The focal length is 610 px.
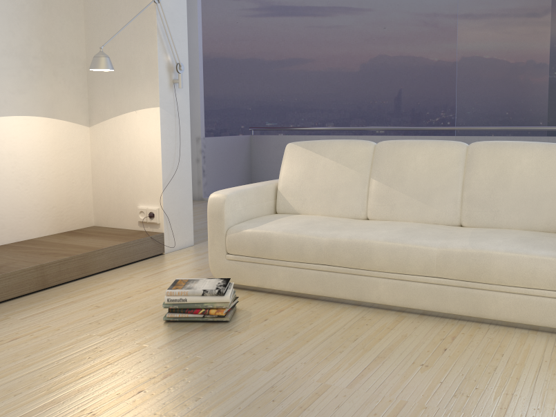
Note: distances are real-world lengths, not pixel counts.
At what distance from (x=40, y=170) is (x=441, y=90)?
345 inches

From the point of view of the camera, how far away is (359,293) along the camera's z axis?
3.23 meters

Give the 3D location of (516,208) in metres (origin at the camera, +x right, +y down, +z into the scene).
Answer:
(1.30, 0.00, 3.30)

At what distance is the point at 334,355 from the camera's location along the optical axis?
8.54ft

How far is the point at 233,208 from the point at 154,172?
1132 mm

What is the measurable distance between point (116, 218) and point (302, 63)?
6928 millimetres

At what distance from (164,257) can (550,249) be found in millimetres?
2686

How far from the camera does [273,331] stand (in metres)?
2.92

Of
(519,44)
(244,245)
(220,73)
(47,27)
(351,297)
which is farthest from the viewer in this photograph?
(220,73)

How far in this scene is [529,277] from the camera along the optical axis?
2778mm

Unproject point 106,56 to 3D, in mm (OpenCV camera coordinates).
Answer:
(-1071, -950, 3836)

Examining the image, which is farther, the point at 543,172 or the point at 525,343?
the point at 543,172

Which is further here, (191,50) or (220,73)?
(220,73)

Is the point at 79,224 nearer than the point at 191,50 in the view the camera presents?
Yes

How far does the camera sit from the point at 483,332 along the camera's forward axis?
2.83m

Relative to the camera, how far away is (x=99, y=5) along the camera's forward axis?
4.62m

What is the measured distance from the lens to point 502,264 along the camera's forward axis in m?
2.83

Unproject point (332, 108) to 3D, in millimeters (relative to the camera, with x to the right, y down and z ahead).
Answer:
(1003, -1847, 11171)

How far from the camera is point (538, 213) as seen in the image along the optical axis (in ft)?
10.6

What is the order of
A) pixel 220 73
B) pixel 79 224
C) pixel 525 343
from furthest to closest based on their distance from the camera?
pixel 220 73
pixel 79 224
pixel 525 343

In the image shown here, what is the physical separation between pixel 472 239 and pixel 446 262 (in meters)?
0.21

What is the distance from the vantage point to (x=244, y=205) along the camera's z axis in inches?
148

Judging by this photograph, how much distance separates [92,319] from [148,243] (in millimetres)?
1336
